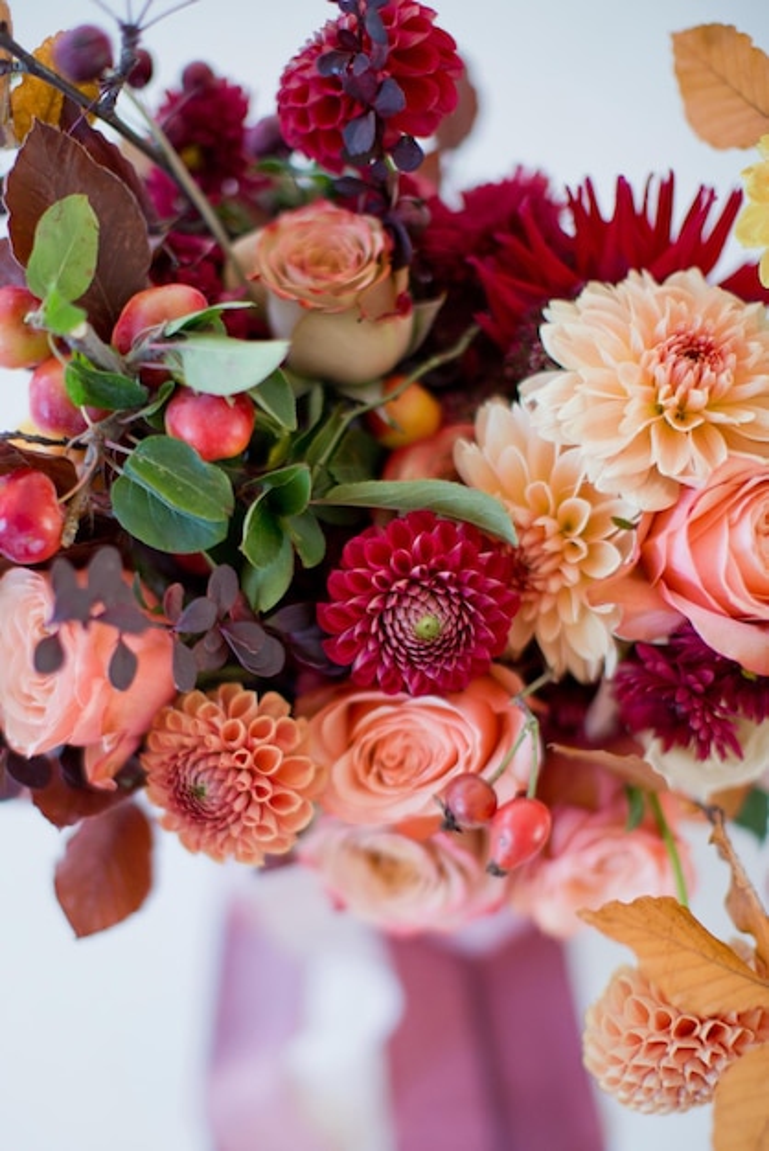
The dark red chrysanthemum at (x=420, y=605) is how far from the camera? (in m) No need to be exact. The dark red chrysanthemum at (x=420, y=605) sits about 0.51 m away.
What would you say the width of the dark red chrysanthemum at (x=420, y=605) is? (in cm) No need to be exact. It measures about 6 cm.
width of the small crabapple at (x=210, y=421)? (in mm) My estimate is 25 mm.
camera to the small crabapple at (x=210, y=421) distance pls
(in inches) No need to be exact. Depth: 19 in.
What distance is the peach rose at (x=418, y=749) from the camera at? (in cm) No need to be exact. Maybe 55 cm.
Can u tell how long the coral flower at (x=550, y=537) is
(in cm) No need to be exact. 9 cm.
